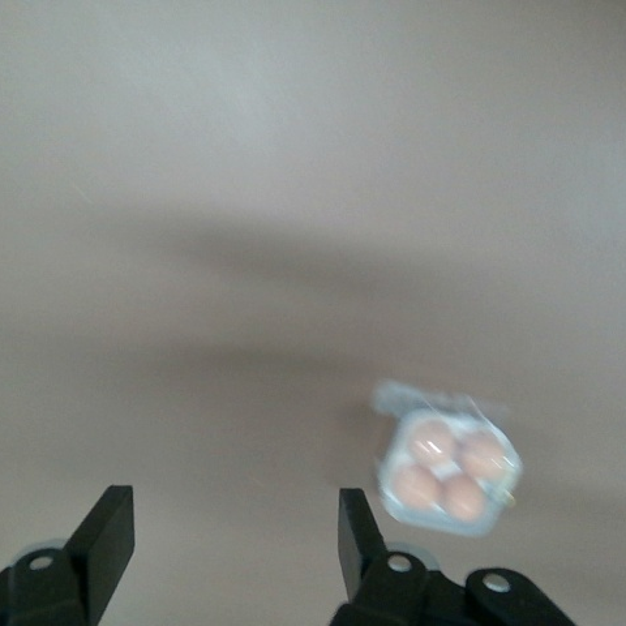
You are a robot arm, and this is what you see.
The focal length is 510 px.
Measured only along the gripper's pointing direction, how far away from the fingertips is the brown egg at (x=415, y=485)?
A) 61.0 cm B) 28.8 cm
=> B)
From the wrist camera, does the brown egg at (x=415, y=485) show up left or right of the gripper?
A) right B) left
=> A)
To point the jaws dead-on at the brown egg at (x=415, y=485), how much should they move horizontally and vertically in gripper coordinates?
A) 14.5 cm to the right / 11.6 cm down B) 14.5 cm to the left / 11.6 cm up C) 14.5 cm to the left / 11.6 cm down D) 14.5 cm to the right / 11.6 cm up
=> A)
